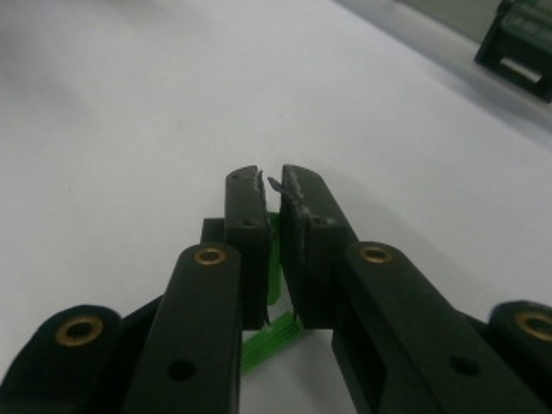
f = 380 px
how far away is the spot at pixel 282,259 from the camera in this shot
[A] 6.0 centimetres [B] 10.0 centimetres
[B] 10.0 centimetres
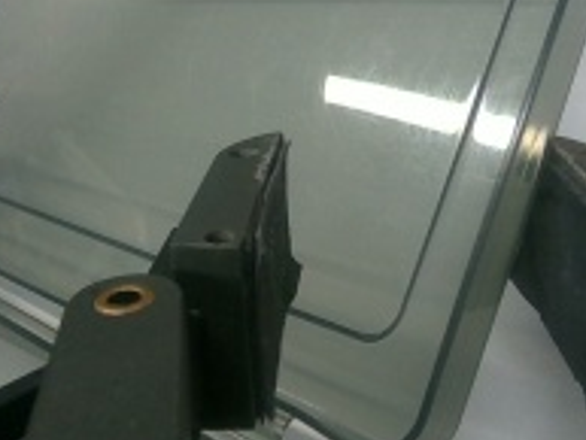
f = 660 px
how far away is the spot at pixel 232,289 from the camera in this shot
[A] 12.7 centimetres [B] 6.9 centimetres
[B] 6.9 centimetres
